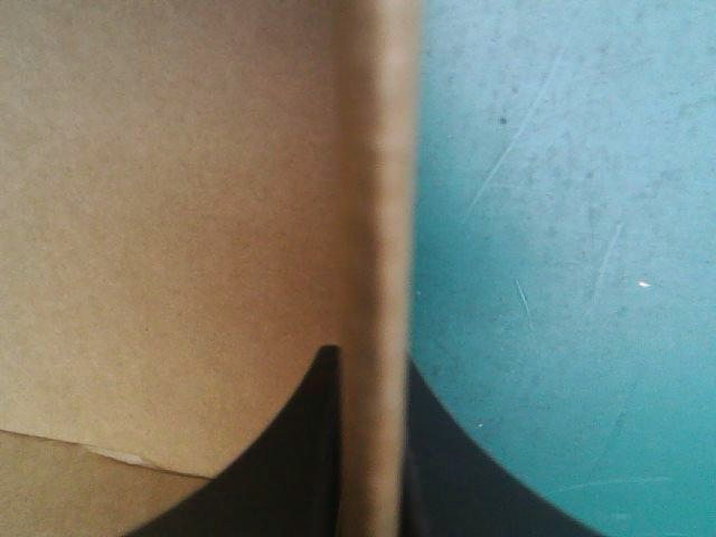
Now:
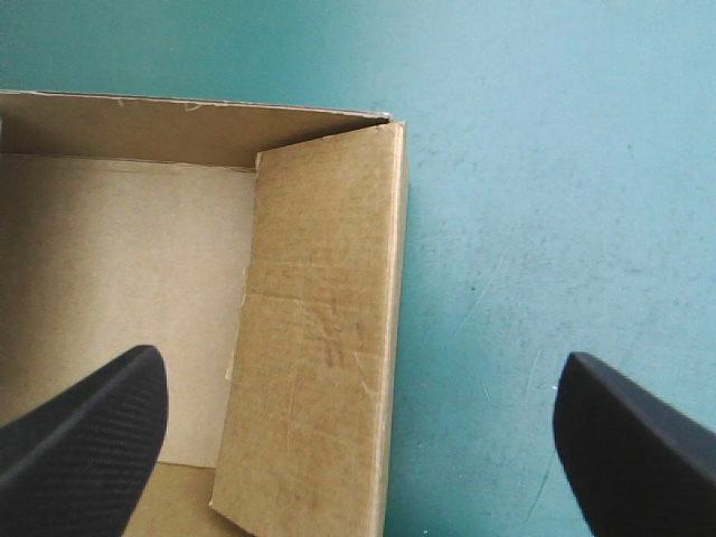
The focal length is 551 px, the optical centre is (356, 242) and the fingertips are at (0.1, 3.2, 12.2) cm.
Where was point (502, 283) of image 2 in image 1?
[559, 106]
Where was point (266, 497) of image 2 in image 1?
out of view
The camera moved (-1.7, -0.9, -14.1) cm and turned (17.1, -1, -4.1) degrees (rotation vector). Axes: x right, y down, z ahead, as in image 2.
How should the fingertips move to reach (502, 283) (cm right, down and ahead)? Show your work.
In image 1: (559, 106)
Lens distortion: small
Corrected for the turn = (559, 106) rotated by (-17.1, 1, 4.1) degrees = (568, 288)
Shift in x = 568 - 502 = 66 px
Pixels from centre = 568 - 356 = 212 px
Depth = (focal length * move right - pixels from centre * move ahead) / shift = (551 * (-1.7) - 212 * (-14.1)) / 66 = (-936.7 - (-2989.2)) / 66 = 2052.5 / 66 = 31.1 cm
Right of the camera = (x - centre x) * depth / focal length = (502 - 356) * 31.1 / 551 = 8.2 cm
Down from the camera = (y - centre y) * depth / focal length = (283 - 242) * 31.1 / 551 = 2.3 cm
From the fingertips = (right, down, depth) - fingertips = (8.2, 2.3, 31.1) - (0.1, 3.2, 12.2) = (8.1, -0.9, 18.9) cm
Would the fingertips close on that exact spot? no
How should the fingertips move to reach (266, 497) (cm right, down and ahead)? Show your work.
In image 1: out of view, so can't triangulate
Estimated depth ~ 23.5 cm
Right of the camera = (x - centre x) * depth / focal length = (266 - 356) * 23.5 / 551 = -3.8 cm
Down from the camera = (y - centre y) * depth / focal length = (497 - 242) * 23.5 / 551 = 10.9 cm
From the fingertips = (right, down, depth) - fingertips = (-3.8, 10.9, 23.5) - (0.1, 3.2, 12.2) = (-3.9, 7.7, 11.3) cm
Would the fingertips close on that exact spot? no
